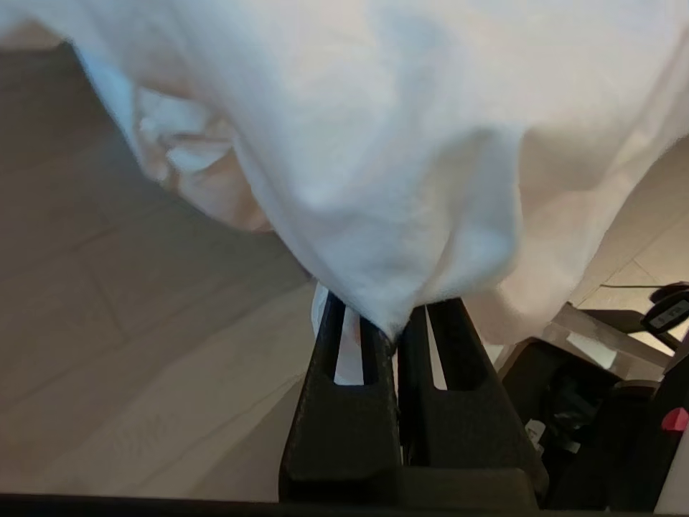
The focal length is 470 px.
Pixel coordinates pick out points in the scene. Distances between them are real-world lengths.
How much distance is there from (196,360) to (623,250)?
0.898m

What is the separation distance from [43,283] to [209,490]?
1.352ft

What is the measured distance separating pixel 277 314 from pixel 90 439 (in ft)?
1.041

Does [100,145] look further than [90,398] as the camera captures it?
Yes

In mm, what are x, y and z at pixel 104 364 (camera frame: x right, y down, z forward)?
(-356, 157, 688)

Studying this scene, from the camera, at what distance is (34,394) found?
0.649m

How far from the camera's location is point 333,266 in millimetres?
98

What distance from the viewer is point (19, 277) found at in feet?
2.383

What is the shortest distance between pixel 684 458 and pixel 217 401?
0.577 metres

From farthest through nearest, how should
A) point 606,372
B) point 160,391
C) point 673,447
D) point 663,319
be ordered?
1. point 160,391
2. point 606,372
3. point 663,319
4. point 673,447

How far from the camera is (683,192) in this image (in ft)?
3.724

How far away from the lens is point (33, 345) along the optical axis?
2.239ft

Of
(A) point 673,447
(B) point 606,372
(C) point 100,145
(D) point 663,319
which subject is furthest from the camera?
(C) point 100,145

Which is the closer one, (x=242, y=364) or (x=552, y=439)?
(x=552, y=439)

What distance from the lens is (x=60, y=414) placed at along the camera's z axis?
0.643 meters

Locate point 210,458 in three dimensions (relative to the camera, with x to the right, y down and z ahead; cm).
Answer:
(-19.0, 28.3, 65.7)

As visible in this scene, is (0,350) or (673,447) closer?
(673,447)

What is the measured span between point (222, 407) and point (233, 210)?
1.195 ft

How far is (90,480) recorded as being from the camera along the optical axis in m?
0.615

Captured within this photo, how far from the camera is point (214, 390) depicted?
0.702m

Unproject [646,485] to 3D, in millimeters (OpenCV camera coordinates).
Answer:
(201, 151, 308)

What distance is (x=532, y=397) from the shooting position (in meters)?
0.568

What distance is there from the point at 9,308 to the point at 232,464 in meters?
0.412
